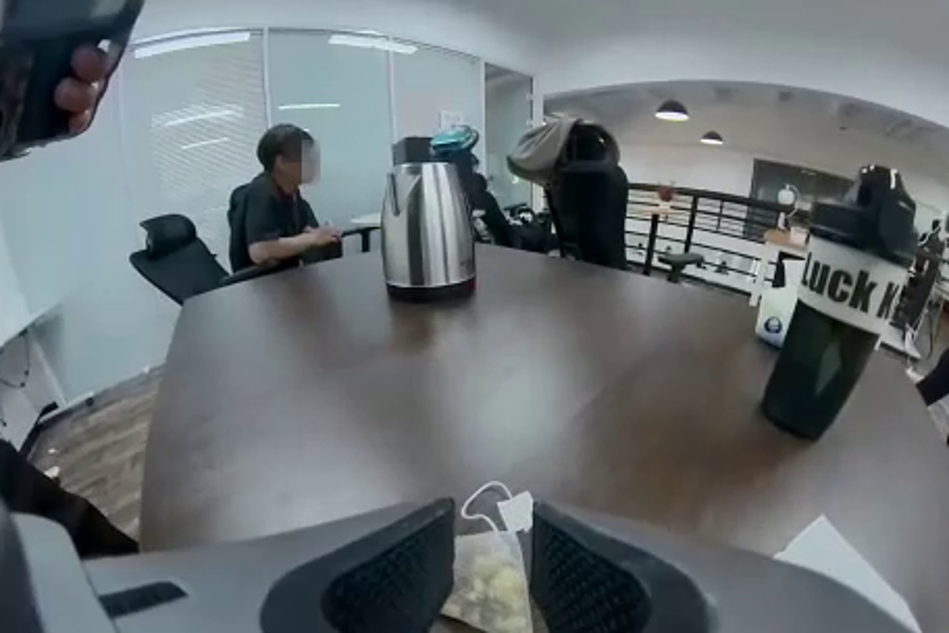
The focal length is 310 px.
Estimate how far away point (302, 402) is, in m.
0.26
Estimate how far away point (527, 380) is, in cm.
29.5
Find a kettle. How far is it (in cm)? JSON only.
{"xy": [425, 211], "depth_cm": 42.7}
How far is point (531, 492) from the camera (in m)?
0.18
